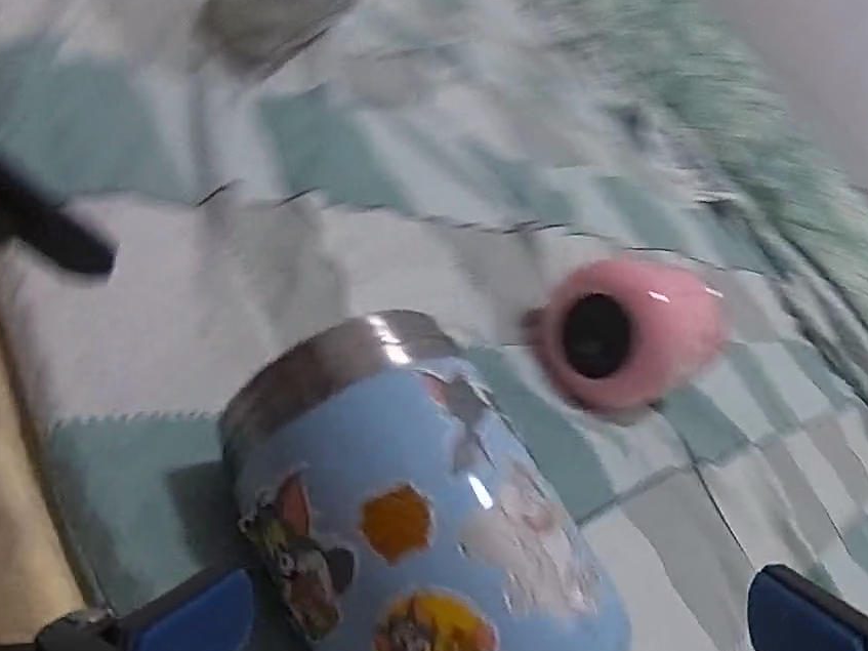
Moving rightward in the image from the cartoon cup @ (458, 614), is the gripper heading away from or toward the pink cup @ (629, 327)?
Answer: toward
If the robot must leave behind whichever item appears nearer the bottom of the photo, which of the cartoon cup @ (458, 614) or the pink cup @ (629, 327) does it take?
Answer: the pink cup
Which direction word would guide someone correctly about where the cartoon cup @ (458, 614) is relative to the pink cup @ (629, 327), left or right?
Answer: left
